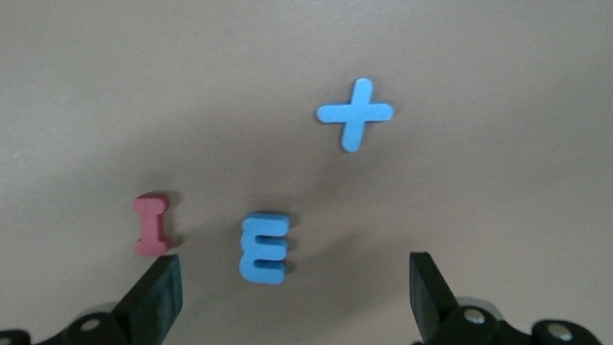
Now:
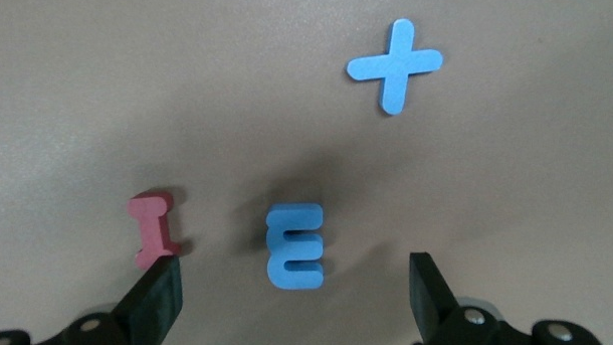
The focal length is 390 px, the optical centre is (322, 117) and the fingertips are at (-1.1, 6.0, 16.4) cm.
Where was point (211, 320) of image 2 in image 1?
[190, 302]
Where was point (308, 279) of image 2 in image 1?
[271, 275]
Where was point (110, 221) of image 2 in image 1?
[115, 215]
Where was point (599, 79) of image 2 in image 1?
[519, 138]
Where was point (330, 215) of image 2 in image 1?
[294, 226]
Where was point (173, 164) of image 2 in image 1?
[172, 173]
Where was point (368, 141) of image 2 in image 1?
[329, 170]
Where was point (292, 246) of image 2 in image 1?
[261, 248]
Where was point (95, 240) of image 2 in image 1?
[102, 229]
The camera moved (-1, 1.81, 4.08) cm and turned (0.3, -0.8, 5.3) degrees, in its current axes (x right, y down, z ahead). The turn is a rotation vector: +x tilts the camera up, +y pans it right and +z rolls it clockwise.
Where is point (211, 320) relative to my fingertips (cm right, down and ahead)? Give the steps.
In image 1: (190, 302)
Lens distortion: small
Without the rotation = (190, 302) rotated by (-0.3, 0.8, -5.3) degrees = (213, 315)
Disparity in y = 315 - 320 = -5 px, too small to triangulate
Depth ~ 17.6 cm
Right of the camera = (x - centre x) * depth / focal length = (211 - 322) * 17.6 / 390 = -5.0 cm
Down from the camera = (y - centre y) * depth / focal length = (320 - 117) * 17.6 / 390 = 9.2 cm
From the fingertips = (right, down, depth) - fingertips = (-5.0, 9.2, 17.6) - (-1.1, 6.0, 16.4) = (-3.9, 3.2, 1.2) cm
Between the fingers? no
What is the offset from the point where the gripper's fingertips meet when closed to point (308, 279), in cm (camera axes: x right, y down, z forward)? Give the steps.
In image 1: (271, 275)
Lens distortion: small
Without the rotation = (271, 275) rotated by (-0.3, 0.8, -5.3) degrees = (291, 281)
Disparity in x = 291 - 308 = -17 px
Pixels from centre = 291 - 322 = -31 px
Depth = (focal length * move right - pixels from centre * move ahead) / disparity = (390 * (-1) - (-31) * 4.08) / (-17) = (-390 - (-126.48)) / (-17) = -263.52 / (-17) = 15.5 cm
Right of the camera = (x - centre x) * depth / focal length = (308 - 322) * 15.5 / 390 = -0.6 cm
Down from the camera = (y - centre y) * depth / focal length = (279 - 117) * 15.5 / 390 = 6.4 cm
From the fingertips = (right, down, depth) - fingertips = (-0.6, 6.4, 15.5) - (-1.1, 6.0, 16.4) = (0.5, 0.4, -0.9) cm
Between the fingers? yes
